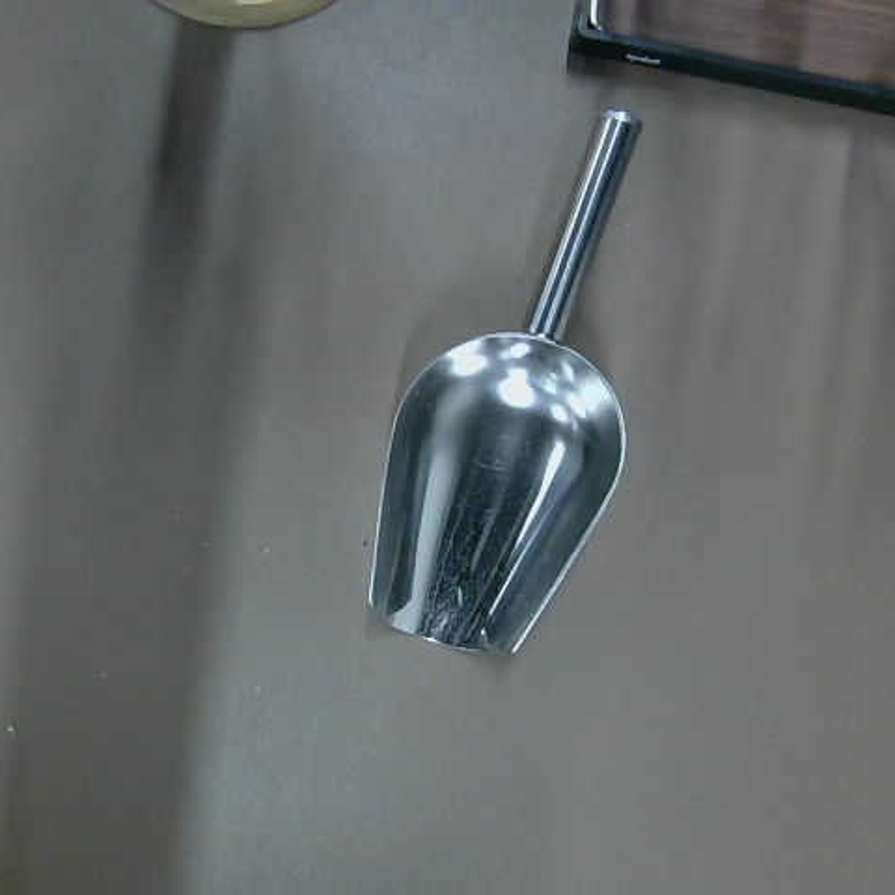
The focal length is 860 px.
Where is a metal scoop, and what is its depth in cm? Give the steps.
Location: (504, 495)
Endpoints: (460, 345), (623, 427)
Size in pixels = √((623 - 460)² + (427 - 345)²) = 182 px
True size ≈ 7.6 cm
Distance = focal length · true size / size in pixels = 860 · 7.6 / 182 = 35.9 cm
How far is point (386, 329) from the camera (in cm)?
39.6
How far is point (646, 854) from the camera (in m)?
0.41
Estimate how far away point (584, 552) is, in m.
0.40
